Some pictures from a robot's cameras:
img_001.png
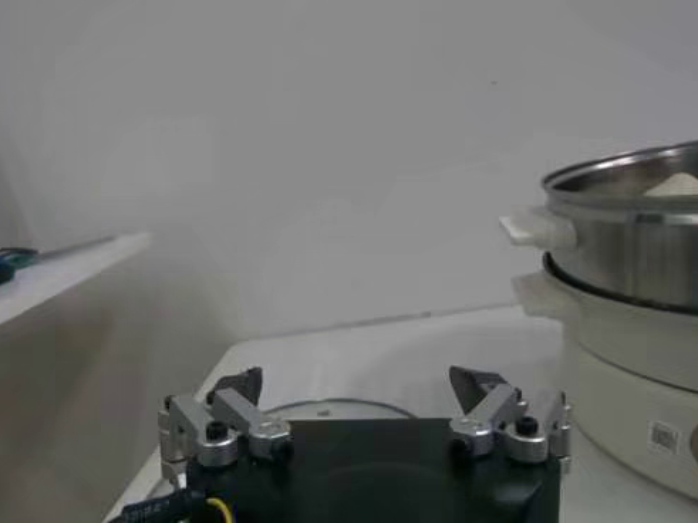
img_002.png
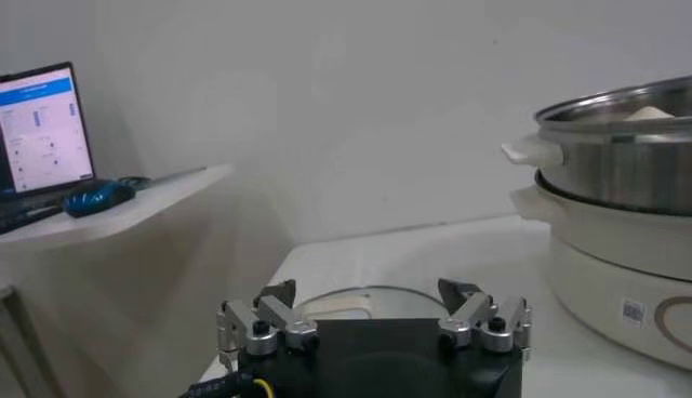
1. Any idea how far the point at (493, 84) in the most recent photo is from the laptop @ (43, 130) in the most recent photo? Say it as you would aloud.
Eighty-eight centimetres
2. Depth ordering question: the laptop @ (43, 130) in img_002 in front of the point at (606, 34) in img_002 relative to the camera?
No
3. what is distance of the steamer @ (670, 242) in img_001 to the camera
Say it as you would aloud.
Twenty-eight centimetres
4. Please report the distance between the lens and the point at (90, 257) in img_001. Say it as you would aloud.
Fifty-three centimetres
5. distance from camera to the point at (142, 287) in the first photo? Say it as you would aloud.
Seventy-seven centimetres
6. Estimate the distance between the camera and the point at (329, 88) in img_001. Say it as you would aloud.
Sixty-seven centimetres
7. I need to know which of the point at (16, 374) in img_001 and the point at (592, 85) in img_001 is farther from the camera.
The point at (16, 374) in img_001
